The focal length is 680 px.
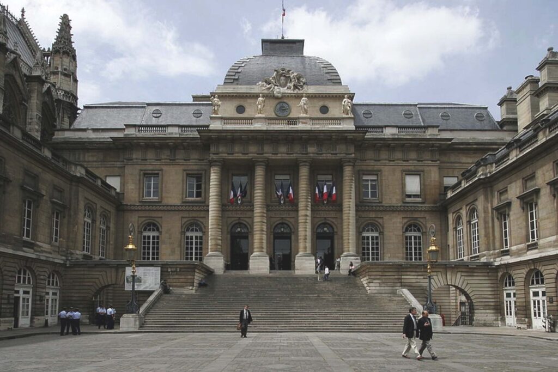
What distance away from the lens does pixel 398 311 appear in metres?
36.1

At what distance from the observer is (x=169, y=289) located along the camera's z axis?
39.6 meters

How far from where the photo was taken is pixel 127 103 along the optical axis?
62062mm

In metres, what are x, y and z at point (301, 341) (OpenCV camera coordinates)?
(0.86, 5.90, 25.72)

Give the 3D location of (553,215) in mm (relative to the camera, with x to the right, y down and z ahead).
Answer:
(13103, 1431, 32469)

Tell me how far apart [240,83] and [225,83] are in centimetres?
117

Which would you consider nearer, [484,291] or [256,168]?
[484,291]

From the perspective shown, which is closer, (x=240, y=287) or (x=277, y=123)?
(x=240, y=287)

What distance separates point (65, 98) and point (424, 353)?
52347 mm

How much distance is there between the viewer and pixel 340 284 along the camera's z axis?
42.4m

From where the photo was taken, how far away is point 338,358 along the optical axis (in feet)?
61.0

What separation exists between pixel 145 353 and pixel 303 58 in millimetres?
39227

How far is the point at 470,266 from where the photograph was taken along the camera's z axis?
39438mm

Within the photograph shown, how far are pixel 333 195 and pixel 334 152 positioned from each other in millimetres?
3226

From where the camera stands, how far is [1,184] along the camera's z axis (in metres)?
32.7

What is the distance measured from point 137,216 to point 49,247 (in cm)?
1300

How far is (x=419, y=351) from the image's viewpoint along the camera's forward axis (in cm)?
2031

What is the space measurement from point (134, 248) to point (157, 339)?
7.92m

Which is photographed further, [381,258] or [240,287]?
[381,258]

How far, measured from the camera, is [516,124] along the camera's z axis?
54.3 m

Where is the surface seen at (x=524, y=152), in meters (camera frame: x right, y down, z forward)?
(12.83, -1.74, 35.53)
